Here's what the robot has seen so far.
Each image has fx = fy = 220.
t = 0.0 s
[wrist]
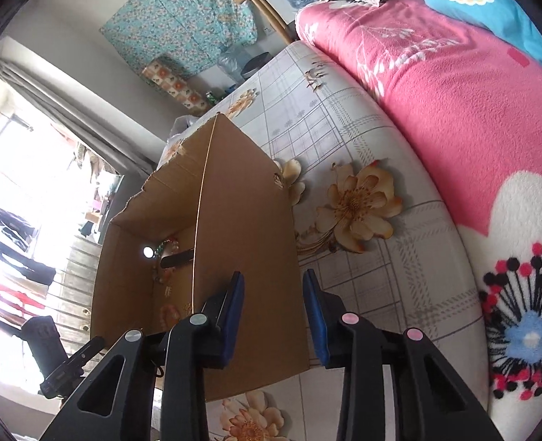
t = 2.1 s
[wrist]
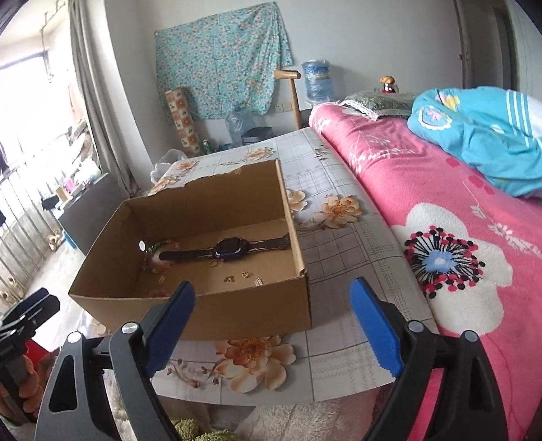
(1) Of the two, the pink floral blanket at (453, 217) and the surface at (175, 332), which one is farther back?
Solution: the pink floral blanket at (453, 217)
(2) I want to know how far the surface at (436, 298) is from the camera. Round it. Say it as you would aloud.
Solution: twenty centimetres
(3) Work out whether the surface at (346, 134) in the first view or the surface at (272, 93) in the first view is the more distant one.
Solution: the surface at (272, 93) in the first view
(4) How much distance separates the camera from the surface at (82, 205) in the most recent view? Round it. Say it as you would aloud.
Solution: one hundred fourteen centimetres
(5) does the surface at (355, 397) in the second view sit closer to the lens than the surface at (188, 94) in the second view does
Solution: yep
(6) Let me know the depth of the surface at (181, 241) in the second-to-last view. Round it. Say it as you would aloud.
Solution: thirty-three centimetres
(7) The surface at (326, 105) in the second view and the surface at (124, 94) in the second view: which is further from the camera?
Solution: the surface at (124, 94) in the second view
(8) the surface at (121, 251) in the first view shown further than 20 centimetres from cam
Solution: yep
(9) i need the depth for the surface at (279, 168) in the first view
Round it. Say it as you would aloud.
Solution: twenty-seven centimetres
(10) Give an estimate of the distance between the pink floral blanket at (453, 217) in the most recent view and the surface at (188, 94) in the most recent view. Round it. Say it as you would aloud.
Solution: two hundred thirty centimetres
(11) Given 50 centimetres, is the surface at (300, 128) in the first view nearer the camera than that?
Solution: yep
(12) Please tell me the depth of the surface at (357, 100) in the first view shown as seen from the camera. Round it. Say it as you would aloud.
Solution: twenty-three centimetres
